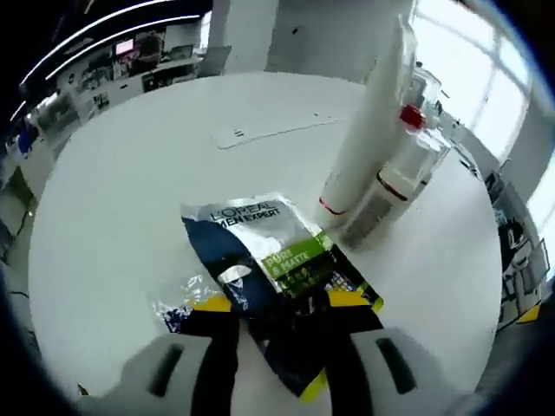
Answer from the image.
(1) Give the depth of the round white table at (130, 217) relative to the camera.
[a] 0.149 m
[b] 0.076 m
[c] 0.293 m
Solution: a
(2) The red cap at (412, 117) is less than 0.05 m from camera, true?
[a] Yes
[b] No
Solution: b
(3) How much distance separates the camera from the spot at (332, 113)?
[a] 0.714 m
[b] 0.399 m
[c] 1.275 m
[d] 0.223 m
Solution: b
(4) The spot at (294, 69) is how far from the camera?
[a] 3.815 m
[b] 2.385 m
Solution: b
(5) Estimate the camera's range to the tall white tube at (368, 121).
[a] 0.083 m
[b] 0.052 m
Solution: a
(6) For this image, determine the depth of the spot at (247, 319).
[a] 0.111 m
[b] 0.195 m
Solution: a
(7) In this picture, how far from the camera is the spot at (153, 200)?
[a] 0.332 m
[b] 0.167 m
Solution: b
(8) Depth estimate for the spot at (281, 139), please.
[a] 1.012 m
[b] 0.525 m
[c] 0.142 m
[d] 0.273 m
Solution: d
